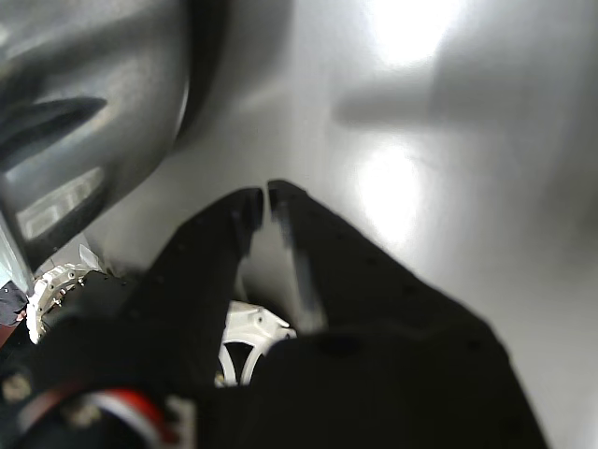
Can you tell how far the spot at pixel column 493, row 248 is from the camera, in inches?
4.9

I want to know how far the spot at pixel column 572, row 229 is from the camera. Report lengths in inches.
4.0

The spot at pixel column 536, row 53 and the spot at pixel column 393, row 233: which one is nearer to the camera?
spot at pixel column 536, row 53

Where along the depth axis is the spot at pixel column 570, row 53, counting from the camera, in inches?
2.9

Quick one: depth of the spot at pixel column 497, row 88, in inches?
3.7

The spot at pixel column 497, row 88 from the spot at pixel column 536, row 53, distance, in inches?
0.7

